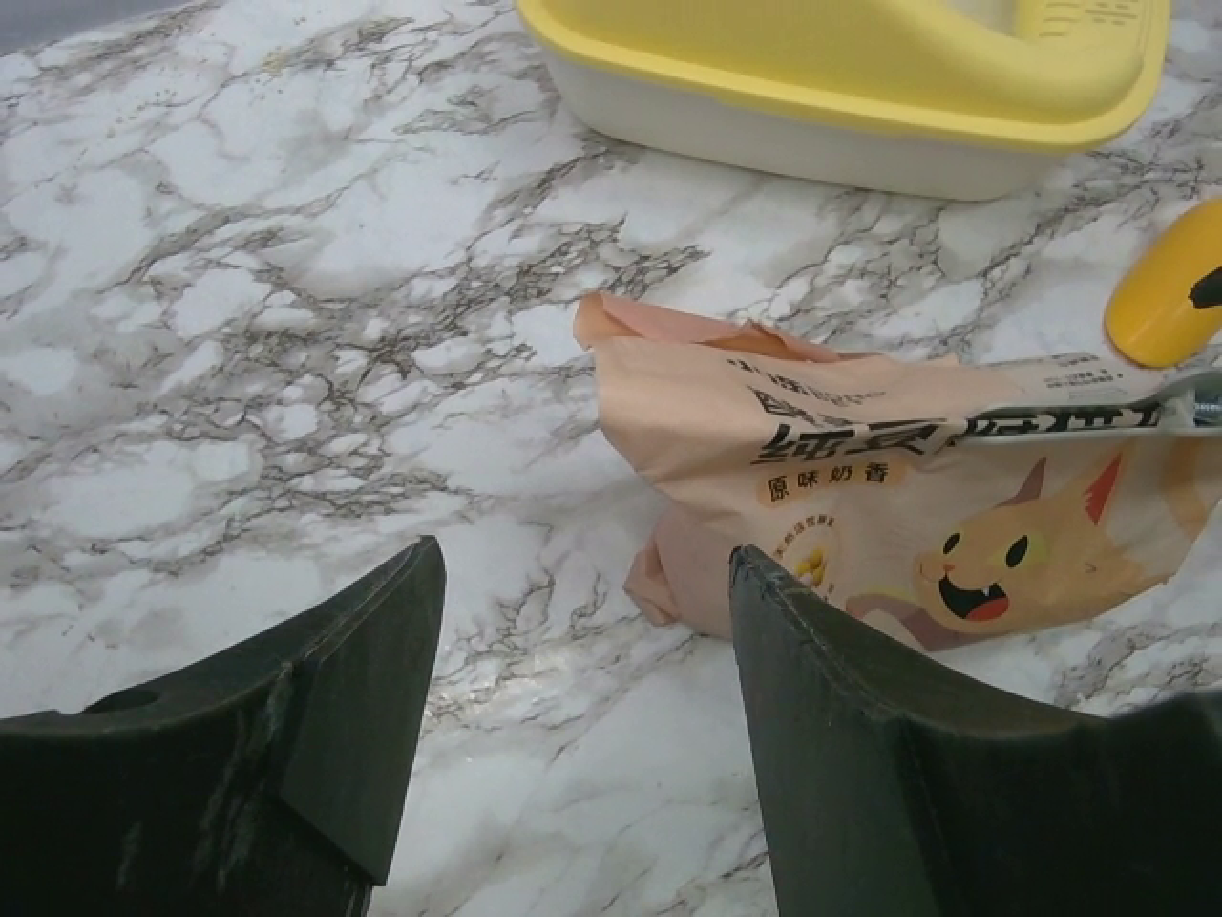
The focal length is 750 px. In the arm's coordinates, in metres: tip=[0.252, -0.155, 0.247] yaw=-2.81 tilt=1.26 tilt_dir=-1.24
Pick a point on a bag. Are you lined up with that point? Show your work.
Bag: at (957, 505)
Spot straight below the gripper: (598, 687)
Gap right in the picture ~ 0.129 m
Gap up in the picture ~ 0.049 m
Picture right, in the arm's axes = (cos(yaw), sin(yaw)) = (cos(-2.81), sin(-2.81)) = (-0.946, -0.326)
Picture up, in the arm's axes = (-sin(yaw), cos(yaw)) = (0.326, -0.946)
Move = gap right * picture right + gap up * picture up = 0.129 * (-0.946, -0.326) + 0.049 * (0.326, -0.946) = (-0.106, -0.088) m
New position = tip + move = (0.252, -0.155) + (-0.106, -0.088) = (0.146, -0.243) m
Length of the move = sqrt((-0.106)**2 + (-0.088)**2) = 0.138 m
Lined up (within 0.02 m)? 0.138 >= 0.02, so no
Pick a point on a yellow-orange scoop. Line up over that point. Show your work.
Yellow-orange scoop: at (1165, 310)
Spot straight below the gripper: (598, 687)
Gap right in the picture ~ 0.319 m
Gap up in the picture ~ 0.200 m
Picture right, in the arm's axes = (cos(yaw), sin(yaw)) = (cos(-2.81), sin(-2.81)) = (-0.946, -0.326)
Picture up, in the arm's axes = (-sin(yaw), cos(yaw)) = (0.326, -0.946)
Move = gap right * picture right + gap up * picture up = 0.319 * (-0.946, -0.326) + 0.200 * (0.326, -0.946) = (-0.237, -0.293) m
New position = tip + move = (0.252, -0.155) + (-0.237, -0.293) = (0.015, -0.448) m
Length of the move = sqrt((-0.237)**2 + (-0.293)**2) = 0.377 m
Already lined up (within 0.02 m)? 0.377 >= 0.02, so no
